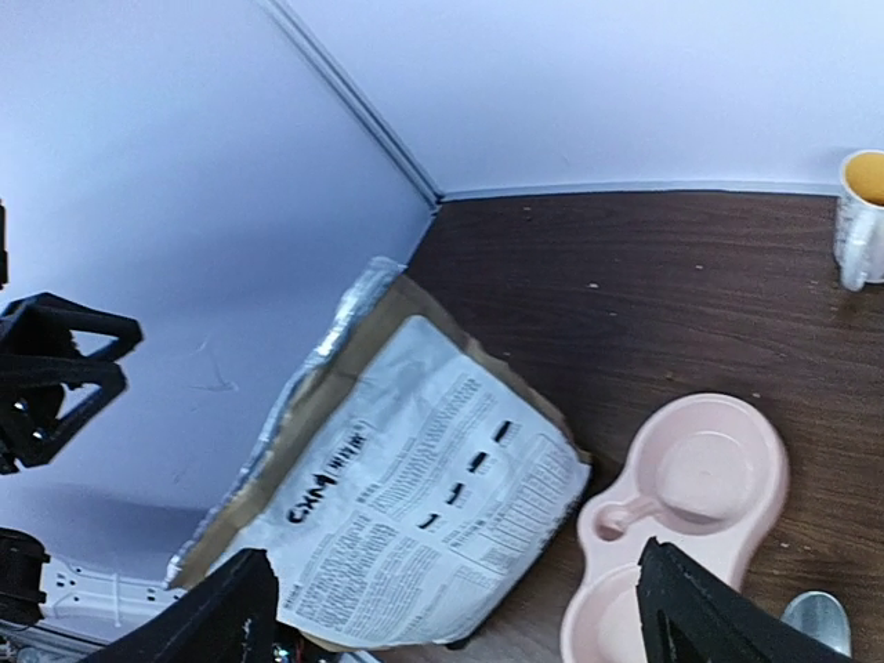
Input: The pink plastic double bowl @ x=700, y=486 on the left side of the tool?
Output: No.
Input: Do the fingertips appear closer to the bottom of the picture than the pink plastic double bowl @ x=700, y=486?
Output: Yes.
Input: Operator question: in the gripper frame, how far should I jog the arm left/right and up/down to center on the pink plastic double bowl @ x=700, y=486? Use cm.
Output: Right 23.1 cm / down 19.8 cm.
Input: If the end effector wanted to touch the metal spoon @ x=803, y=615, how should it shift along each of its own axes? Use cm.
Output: Right 26.7 cm / down 20.8 cm / forward 6.9 cm.
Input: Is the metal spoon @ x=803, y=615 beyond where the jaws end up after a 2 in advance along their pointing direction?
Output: Yes.
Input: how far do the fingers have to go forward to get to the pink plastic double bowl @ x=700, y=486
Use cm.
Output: 22.3 cm.
